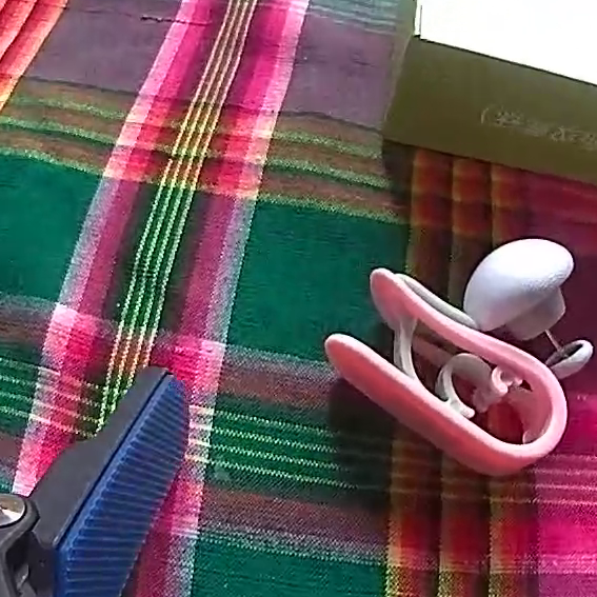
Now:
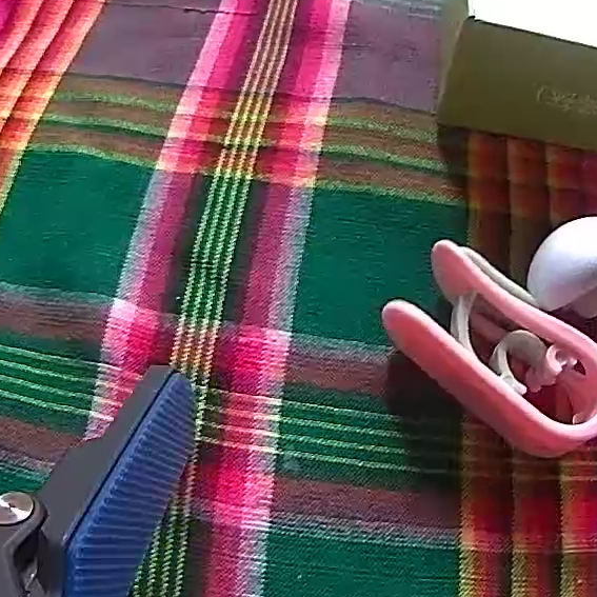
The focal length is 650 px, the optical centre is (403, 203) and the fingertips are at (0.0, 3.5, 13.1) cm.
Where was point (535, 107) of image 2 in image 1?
[480, 128]
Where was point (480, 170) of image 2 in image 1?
[424, 187]
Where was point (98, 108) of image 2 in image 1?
[51, 113]
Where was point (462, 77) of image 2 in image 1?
[407, 96]
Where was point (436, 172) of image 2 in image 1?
[379, 188]
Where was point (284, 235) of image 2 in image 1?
[225, 247]
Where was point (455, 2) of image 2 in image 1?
[405, 20]
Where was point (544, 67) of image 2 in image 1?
[491, 88]
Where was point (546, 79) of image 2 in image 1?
[493, 100]
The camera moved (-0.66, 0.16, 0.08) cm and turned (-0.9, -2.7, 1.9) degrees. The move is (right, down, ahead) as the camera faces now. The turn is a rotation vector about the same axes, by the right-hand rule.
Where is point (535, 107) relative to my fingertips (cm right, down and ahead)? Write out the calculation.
In image 1: (480, 128)
Lens distortion: too large to triangulate
Depth by eye: about 15.6 cm
Right of the camera = (x - centre x) * depth / focal length = (535 - 403) * 15.6 / 650 = 3.2 cm
Down from the camera = (y - centre y) * depth / focal length = (107 - 203) * 15.6 / 650 = -2.3 cm
From the fingertips = (right, down, depth) - fingertips = (3.2, -2.3, 15.6) - (0.0, 3.5, 13.1) = (3.2, -5.8, 2.5) cm
If I closed now, would that point be between the fingertips? no
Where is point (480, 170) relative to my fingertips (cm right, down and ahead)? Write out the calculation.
In image 1: (424, 187)
Lens distortion: small
Without the rotation = (424, 187) rotated by (0.9, 2.7, -1.9) degrees = (454, 176)
Disparity in x = 454 - 480 = -26 px
Pixels from centre = 454 - 403 = 51 px
Depth = (focal length * move right - pixels from centre * move ahead) / disparity = (650 * (-0.66) - 51 * 0.08) / (-26) = (-429 - 4.08) / (-26) = -433.08 / (-26) = 16.7 cm
Right of the camera = (x - centre x) * depth / focal length = (480 - 403) * 16.7 / 650 = 2.0 cm
Down from the camera = (y - centre y) * depth / focal length = (170 - 203) * 16.7 / 650 = -0.8 cm
From the fingertips = (right, down, depth) - fingertips = (2.0, -0.8, 16.7) - (0.0, 3.5, 13.1) = (2.0, -4.3, 3.6) cm
If I closed now, would that point be between the fingertips? no
